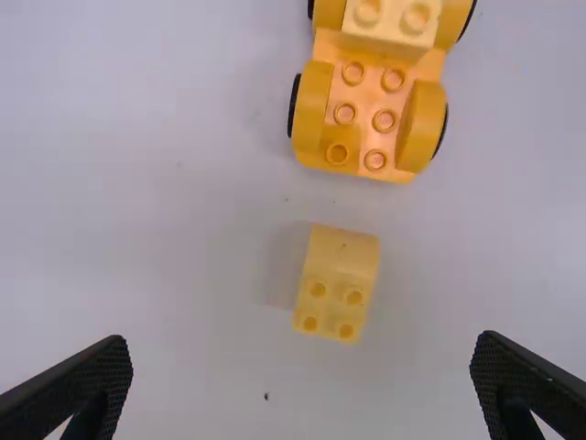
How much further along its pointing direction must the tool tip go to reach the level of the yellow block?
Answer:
0.055 metres.
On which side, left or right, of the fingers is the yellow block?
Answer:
Right.
